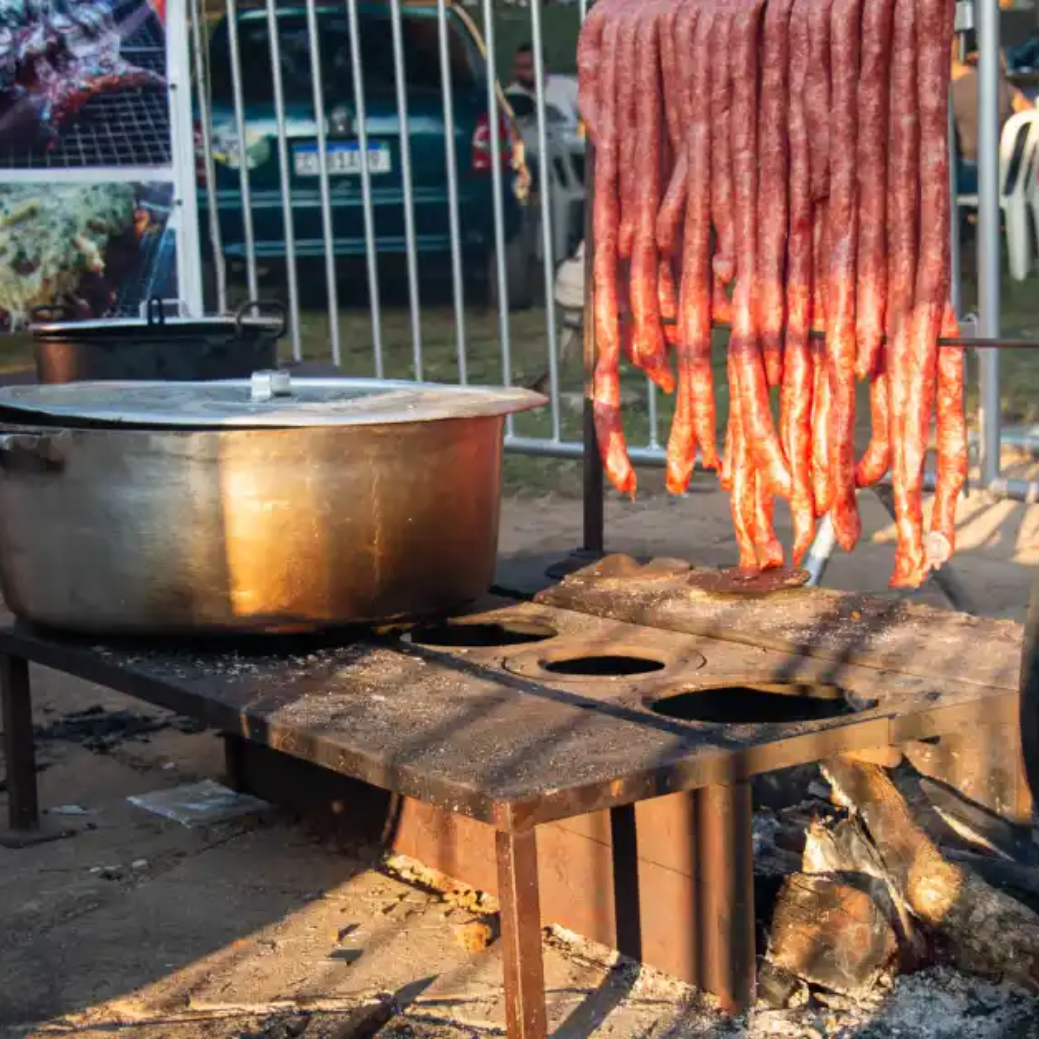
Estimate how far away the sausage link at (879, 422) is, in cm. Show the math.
Endpoints: (884, 371), (866, 487)
Actual span ≈ 26.2 cm
Apparent span = √((884 − 866)² + (487 − 371)²) = 117 px
Focal length ≈ 1800 px
Depth = focal length × actual span / apparent span = 1800 × 26.2 / 117 = 403.1 cm
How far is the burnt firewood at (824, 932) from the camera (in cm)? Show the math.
Endpoints: (767, 942), (898, 942)
Actual span ≈ 23.2 cm
Apparent span = 898 − 767 = 131 px
Depth = focal length × actual span / apparent span = 1800 × 23.2 / 131 = 318.8 cm
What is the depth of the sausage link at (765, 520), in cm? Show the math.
Endpoints: (756, 471), (768, 569)
Actual span ≈ 22.8 cm
Apparent span = √((768 − 756)² + (569 − 471)²) = 99 px
Depth = focal length × actual span / apparent span = 1800 × 22.8 / 99 = 414.5 cm
